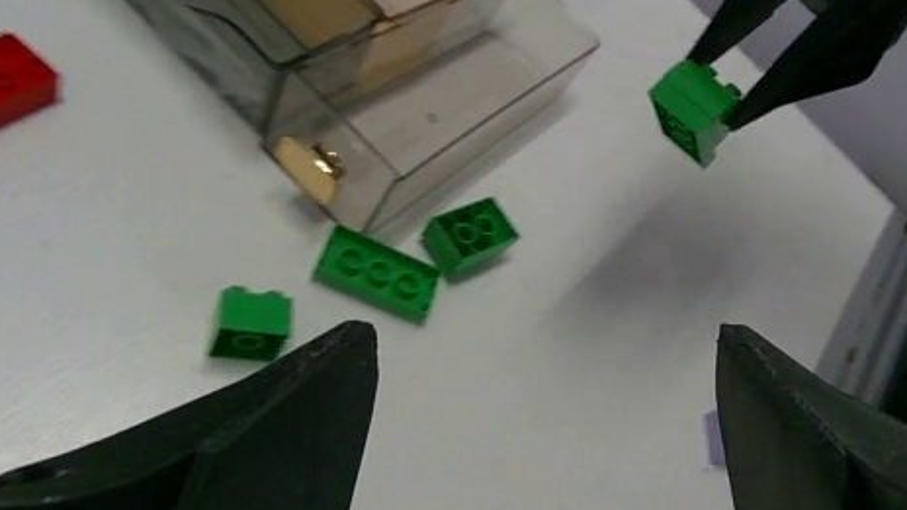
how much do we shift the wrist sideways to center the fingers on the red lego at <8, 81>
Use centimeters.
From here, 25.3 centimeters to the left.
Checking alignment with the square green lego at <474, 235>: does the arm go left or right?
The square green lego at <474, 235>? left.
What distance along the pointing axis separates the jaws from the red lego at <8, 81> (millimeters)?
Estimated 197 millimeters.
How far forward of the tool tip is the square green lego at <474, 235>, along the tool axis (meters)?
About 0.207 meters, forward only.
